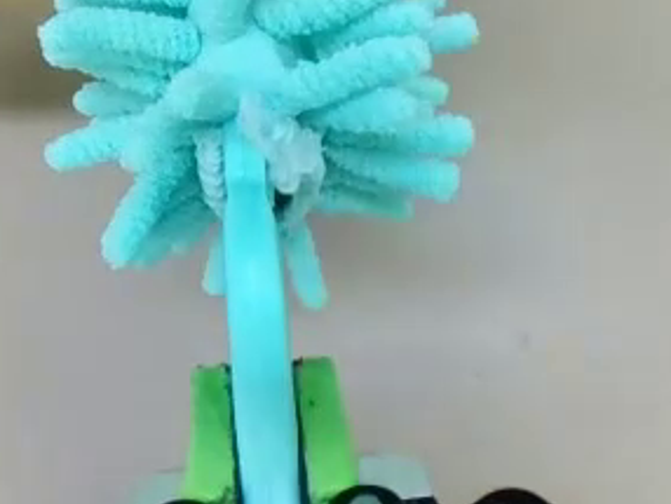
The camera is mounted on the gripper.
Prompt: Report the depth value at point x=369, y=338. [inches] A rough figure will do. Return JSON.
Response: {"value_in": 14}

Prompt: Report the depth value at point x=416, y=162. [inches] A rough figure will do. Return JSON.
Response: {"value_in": 6}

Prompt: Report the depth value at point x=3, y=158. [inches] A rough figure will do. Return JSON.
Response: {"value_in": 16}

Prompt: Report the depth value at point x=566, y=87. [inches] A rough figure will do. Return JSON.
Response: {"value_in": 14}

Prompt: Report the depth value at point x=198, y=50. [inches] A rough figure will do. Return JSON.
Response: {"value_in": 6}

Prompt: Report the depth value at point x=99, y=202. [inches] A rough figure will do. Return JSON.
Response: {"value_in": 15}

